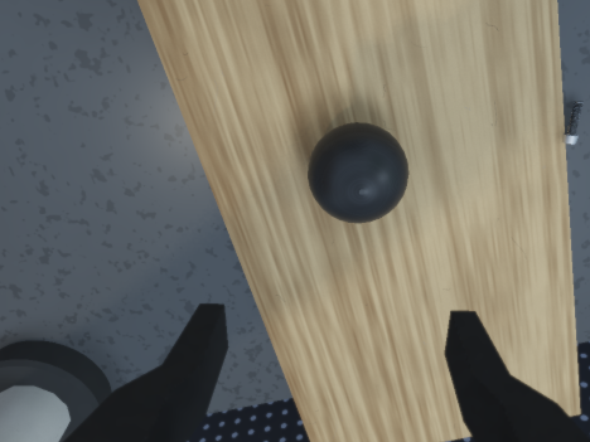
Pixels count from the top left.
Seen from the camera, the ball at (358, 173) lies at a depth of 22.1 cm.
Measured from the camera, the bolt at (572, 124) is 25.1 cm away.
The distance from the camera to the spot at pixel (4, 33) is 25.6 cm.
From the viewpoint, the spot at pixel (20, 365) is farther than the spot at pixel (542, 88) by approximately 7.7 cm.
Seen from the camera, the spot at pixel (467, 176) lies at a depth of 27.3 cm.
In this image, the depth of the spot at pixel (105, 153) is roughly 28.1 cm.
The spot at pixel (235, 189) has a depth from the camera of 28.5 cm.
